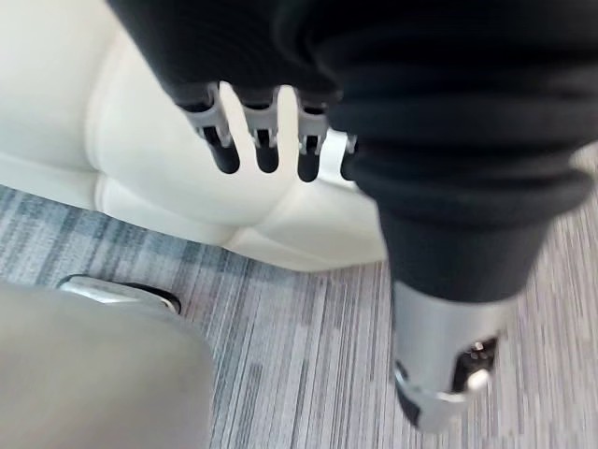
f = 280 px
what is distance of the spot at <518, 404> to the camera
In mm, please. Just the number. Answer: 869
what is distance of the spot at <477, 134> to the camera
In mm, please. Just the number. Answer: 44
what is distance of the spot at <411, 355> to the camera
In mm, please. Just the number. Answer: 70
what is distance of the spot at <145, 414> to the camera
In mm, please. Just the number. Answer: 185
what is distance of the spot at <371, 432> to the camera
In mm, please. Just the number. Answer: 723
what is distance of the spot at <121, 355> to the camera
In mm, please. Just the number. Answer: 191
